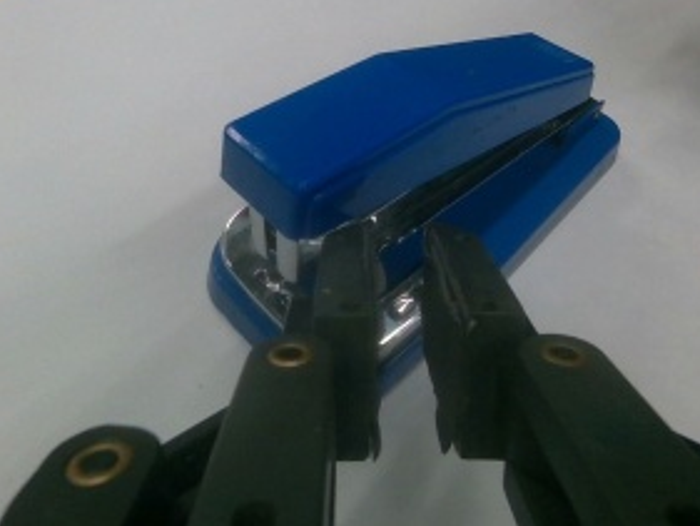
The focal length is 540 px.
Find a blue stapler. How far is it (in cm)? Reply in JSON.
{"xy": [454, 133], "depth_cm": 11.3}
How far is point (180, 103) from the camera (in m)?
0.19
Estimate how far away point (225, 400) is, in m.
0.12
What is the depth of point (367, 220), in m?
0.10
